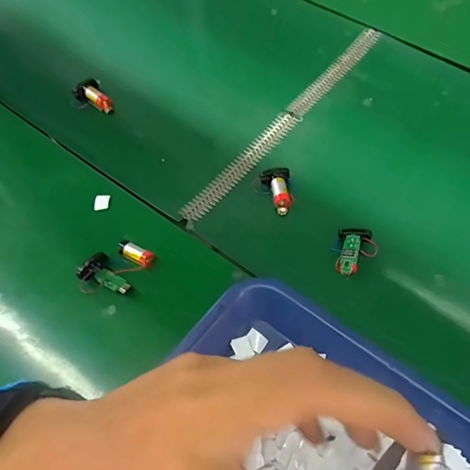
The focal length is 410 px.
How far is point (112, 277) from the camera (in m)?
0.389
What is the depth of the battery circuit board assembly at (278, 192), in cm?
44.5
